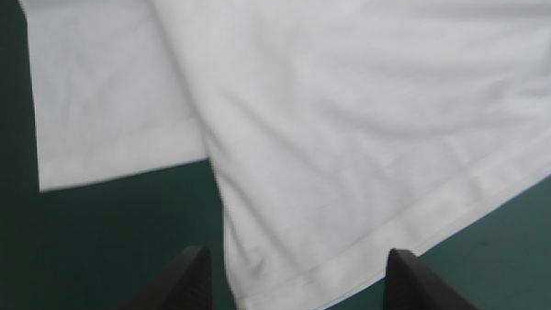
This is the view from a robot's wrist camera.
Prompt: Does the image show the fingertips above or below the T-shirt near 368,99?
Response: Below.

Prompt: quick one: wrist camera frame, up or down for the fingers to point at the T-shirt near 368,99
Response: Up.

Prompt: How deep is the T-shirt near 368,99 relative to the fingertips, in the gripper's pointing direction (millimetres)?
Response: 165 mm.

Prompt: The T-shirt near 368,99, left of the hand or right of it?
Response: Right.

